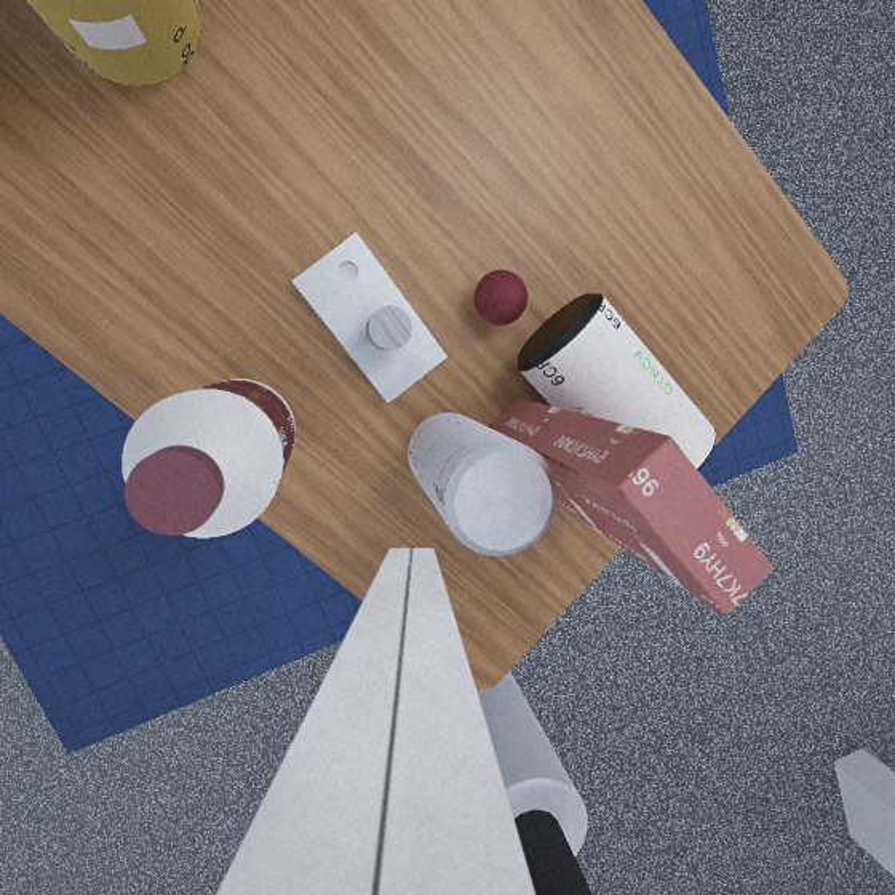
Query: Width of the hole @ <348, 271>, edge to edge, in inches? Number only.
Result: 0.5
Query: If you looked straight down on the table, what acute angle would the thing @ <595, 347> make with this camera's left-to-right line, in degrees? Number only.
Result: 45
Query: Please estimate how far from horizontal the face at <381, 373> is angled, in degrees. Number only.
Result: 0
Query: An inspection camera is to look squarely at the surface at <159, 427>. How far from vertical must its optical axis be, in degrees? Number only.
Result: 60
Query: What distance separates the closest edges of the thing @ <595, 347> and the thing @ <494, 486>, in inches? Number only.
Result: 1.6
